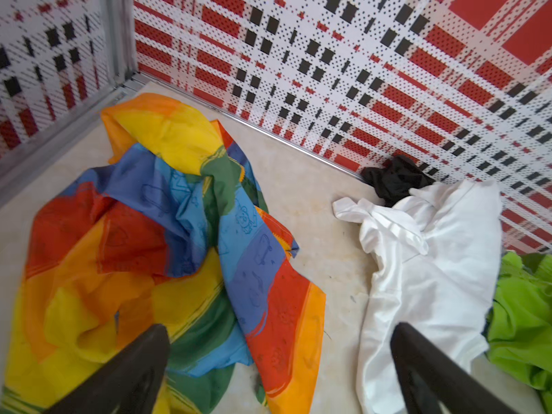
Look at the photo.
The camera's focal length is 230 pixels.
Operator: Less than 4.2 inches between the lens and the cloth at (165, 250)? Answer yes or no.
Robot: No.
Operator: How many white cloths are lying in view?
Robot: There is one white cloth in view.
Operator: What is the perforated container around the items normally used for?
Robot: Holding or storing items
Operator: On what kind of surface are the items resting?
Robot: The items are resting on a pale, flat surface beside a white perforated panel.
